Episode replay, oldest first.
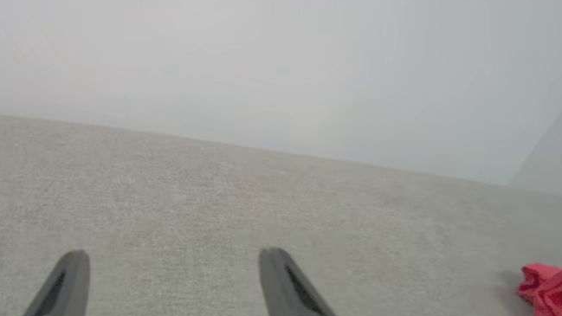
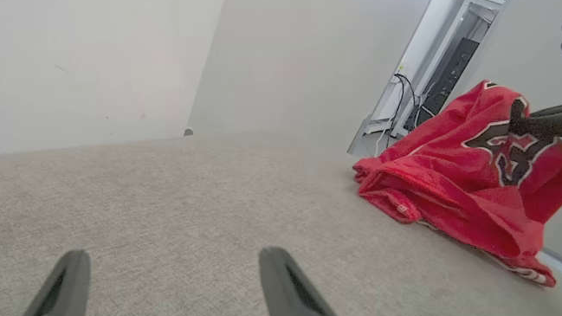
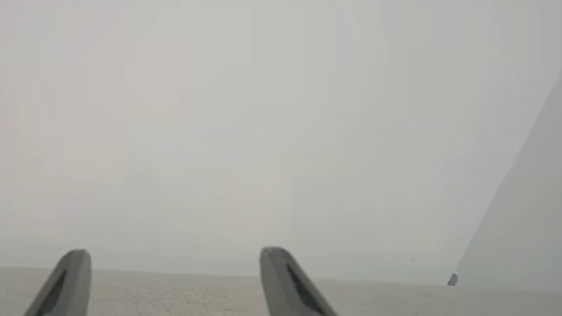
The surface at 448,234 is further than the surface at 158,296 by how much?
The depth gap between the surface at 158,296 and the farther surface at 448,234 is 42.6 cm.
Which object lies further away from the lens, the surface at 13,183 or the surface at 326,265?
Checking the surface at 13,183 against the surface at 326,265, the farther from the camera turns out to be the surface at 326,265.
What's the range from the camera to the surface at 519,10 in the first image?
Looking through the camera, the surface at 519,10 in the first image is about 67.8 cm away.
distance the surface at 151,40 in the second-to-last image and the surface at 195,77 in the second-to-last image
Measured point to point, the surface at 151,40 in the second-to-last image and the surface at 195,77 in the second-to-last image are 11.5 cm apart.
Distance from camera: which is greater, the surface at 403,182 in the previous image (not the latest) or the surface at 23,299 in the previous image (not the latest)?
Out of the surface at 403,182 in the previous image (not the latest) and the surface at 23,299 in the previous image (not the latest), the one further from the camera is the surface at 403,182 in the previous image (not the latest).
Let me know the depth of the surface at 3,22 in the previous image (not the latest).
The surface at 3,22 in the previous image (not the latest) has a depth from the camera of 36.8 cm.
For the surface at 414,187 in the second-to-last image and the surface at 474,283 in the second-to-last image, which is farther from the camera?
Of the surface at 414,187 in the second-to-last image and the surface at 474,283 in the second-to-last image, the one with the larger depth is the surface at 414,187 in the second-to-last image.
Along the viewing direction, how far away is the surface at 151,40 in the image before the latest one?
The surface at 151,40 in the image before the latest one lies at roughly 54.0 cm from the camera.
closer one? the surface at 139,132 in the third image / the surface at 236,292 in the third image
Between the surface at 139,132 in the third image and the surface at 236,292 in the third image, the lens is nearest to the surface at 236,292 in the third image.
